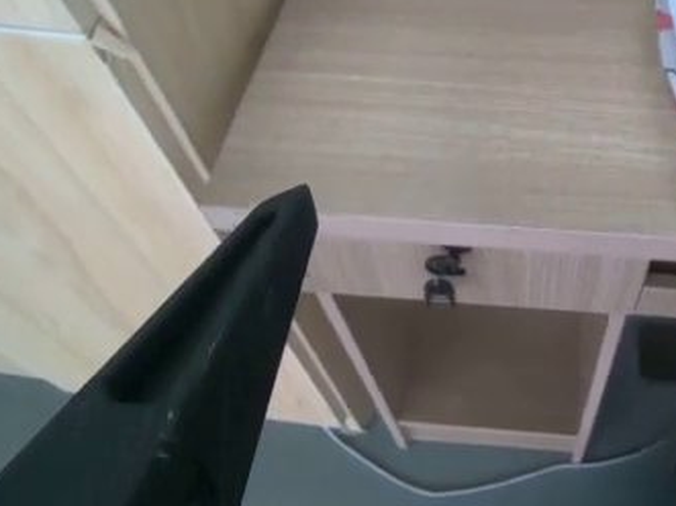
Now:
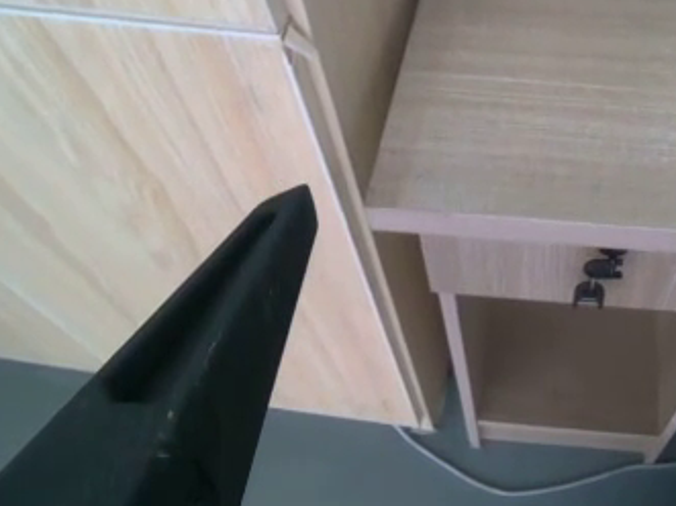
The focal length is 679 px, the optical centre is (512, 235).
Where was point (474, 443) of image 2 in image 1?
[401, 444]
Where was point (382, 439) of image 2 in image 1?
[310, 440]
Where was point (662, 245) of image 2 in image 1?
[496, 242]
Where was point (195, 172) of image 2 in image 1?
[48, 172]
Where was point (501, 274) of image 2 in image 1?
[357, 272]
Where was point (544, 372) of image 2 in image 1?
[467, 372]
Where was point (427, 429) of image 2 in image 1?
[355, 430]
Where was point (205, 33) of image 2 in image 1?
[14, 33]
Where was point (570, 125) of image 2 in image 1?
[415, 123]
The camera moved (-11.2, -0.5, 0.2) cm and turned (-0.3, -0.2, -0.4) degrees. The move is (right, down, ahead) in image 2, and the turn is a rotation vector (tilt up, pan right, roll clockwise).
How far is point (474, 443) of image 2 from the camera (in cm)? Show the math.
Match in image 1: (401, 444)
Lens distortion: small
Without the rotation = (401, 444) rotated by (0.3, 0.2, 0.4) degrees = (402, 439)
Parallax in x = 402 - 474 = -72 px
Pixels from centre = 402 - 512 = -110 px
Depth = (focal length * move right - pixels from centre * move ahead) / parallax = (679 * (-11.2) - (-110) * 0.2) / (-72) = (-7604.8 - (-22)) / (-72) = -7582.8 / (-72) = 105.3 cm
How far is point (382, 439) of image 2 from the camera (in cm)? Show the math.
Match in image 1: (310, 440)
Lens distortion: small
Without the rotation = (310, 440) rotated by (0.3, 0.2, 0.4) degrees = (311, 435)
Parallax in x = 311 - 382 = -71 px
Pixels from centre = 311 - 512 = -201 px
Depth = (focal length * move right - pixels from centre * move ahead) / parallax = (679 * (-11.2) - (-201) * 0.2) / (-71) = (-7604.8 - (-40.2)) / (-71) = -7564.6 / (-71) = 106.5 cm
